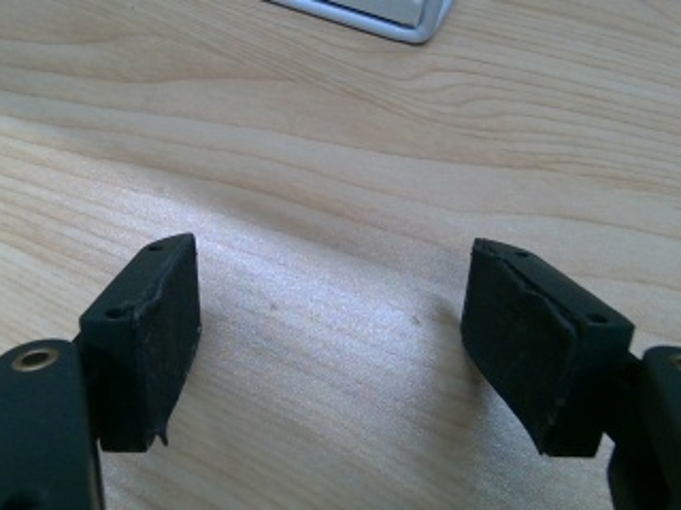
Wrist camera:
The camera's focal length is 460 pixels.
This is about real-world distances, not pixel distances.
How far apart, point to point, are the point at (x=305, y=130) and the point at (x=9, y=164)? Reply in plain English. approx 8.4 centimetres
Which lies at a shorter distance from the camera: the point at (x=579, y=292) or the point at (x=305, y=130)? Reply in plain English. The closer one is the point at (x=579, y=292).
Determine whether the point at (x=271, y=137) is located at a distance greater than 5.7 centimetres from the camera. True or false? true
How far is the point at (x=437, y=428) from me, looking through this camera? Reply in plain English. Looks like 9.9 centimetres.
